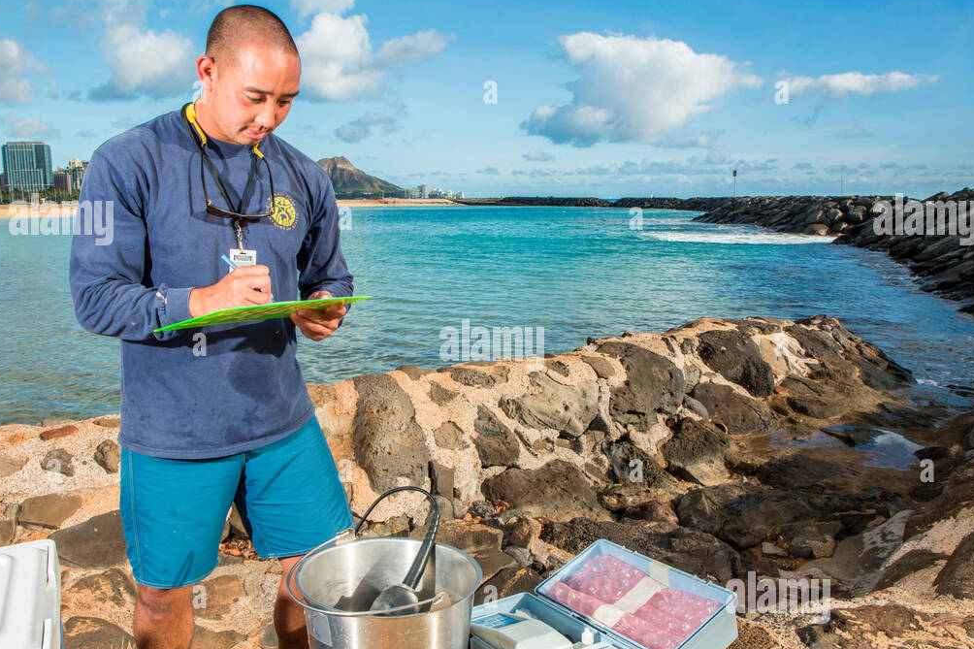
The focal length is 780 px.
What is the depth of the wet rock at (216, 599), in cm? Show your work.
Opposite edges: (192, 594), (245, 594)
Physical size ≈ 33.1 cm
Size in the image = 245 - 192 = 53 px
Distance = focal length × physical size / size in the image = 780 × 33.1 / 53 = 487.1 cm
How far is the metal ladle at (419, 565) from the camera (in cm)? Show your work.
Opposite edges: (397, 486), (397, 610)
Physical size ≈ 36.7 cm
Size in the image = 610 - 486 = 124 px
Distance = focal length × physical size / size in the image = 780 × 36.7 / 124 = 230.9 cm
